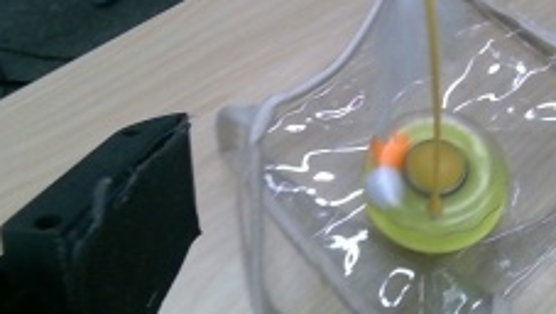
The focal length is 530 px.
### If I'm looking through this camera, how far away is the bag near (535, 101) in metres? Roughly is fine. Just the number.
0.37

### How far back from the lens is pixel (295, 77) in metres? Roughly is fine. Just the number.
0.42

### What distance is there between the bag near (535, 101) and pixel (180, 60) in metres? Roughly is fine. Just the number.
0.28

### Tell me how far it is between pixel (498, 55) and pixel (295, 77). I need it in metres. Roughly is fine. Just the number.
0.16

